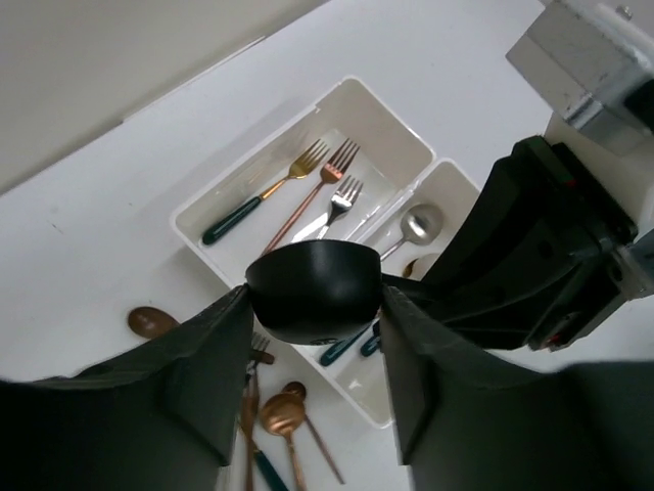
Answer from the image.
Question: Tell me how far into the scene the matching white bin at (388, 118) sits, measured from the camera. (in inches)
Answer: Close to 18.0 inches.

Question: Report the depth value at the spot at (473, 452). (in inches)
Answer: The depth is 2.4 inches.

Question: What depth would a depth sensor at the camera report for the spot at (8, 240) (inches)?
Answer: Depth: 16.6 inches.

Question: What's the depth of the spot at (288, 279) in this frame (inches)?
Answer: The camera is 5.2 inches from the spot at (288, 279).

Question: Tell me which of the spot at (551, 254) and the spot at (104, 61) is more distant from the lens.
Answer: The spot at (104, 61) is further away.

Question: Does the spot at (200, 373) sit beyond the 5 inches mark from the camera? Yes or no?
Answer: No

